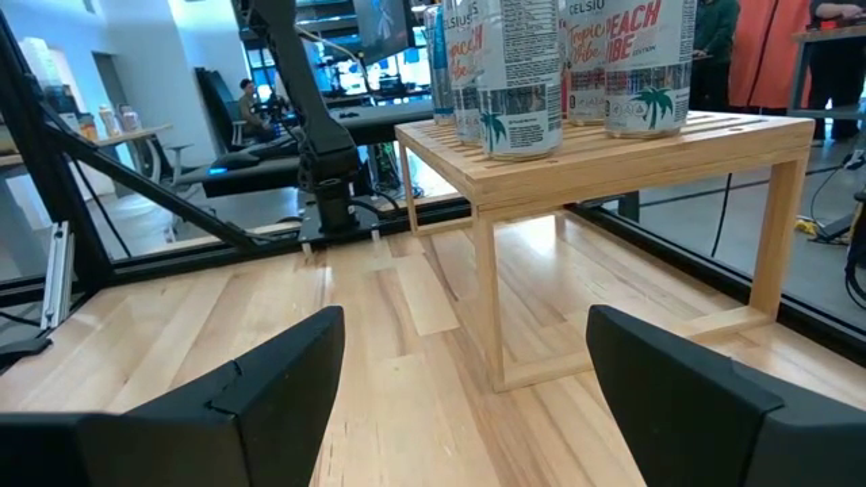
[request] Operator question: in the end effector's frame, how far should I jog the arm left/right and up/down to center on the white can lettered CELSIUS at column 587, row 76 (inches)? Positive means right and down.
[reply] [5.1, -2.4]
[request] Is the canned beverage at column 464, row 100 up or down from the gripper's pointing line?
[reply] up
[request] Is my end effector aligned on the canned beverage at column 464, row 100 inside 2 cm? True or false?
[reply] False.
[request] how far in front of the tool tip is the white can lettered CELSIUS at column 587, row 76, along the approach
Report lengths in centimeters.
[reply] 31.5
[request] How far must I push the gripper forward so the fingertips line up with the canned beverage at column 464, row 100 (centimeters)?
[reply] 28.9
